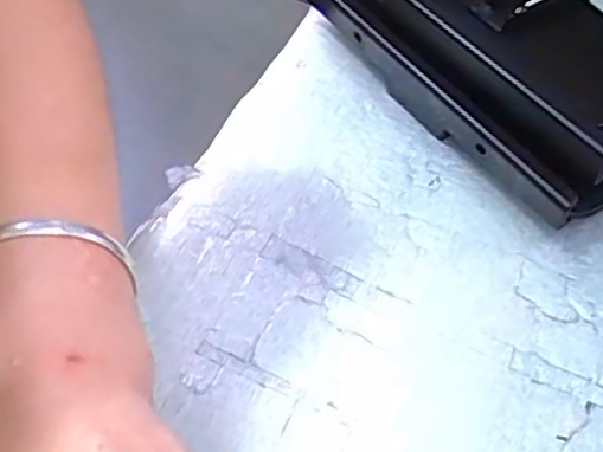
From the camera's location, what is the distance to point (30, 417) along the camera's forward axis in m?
0.181

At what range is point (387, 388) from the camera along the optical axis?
0.268 metres

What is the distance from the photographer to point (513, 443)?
26.1 cm

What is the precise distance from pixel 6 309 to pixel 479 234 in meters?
0.185

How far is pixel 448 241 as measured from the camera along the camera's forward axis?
30.8 centimetres

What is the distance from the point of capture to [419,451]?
0.256 m

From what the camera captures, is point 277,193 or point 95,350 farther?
point 277,193

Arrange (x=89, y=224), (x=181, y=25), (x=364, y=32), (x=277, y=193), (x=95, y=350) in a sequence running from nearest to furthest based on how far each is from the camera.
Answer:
(x=95, y=350) → (x=89, y=224) → (x=277, y=193) → (x=364, y=32) → (x=181, y=25)

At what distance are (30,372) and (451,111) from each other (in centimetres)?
20.2

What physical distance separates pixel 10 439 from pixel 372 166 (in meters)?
0.191

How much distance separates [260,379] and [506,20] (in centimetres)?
18.8

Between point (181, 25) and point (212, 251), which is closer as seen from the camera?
point (212, 251)

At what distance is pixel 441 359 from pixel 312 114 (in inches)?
4.97

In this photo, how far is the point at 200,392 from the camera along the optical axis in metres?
0.261

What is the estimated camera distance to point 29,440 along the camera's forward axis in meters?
0.177

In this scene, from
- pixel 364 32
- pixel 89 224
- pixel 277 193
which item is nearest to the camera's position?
pixel 89 224

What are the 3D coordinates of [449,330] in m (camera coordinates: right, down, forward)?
(0.055, 0.039, 0.285)

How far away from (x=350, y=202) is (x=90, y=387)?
0.491ft

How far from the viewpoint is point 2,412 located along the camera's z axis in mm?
185

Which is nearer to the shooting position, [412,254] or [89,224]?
[89,224]

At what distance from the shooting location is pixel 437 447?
0.257 metres

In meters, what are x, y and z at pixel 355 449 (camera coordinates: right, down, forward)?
(0.018, 0.074, 0.257)

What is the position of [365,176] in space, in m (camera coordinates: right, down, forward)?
(0.027, -0.021, 0.320)
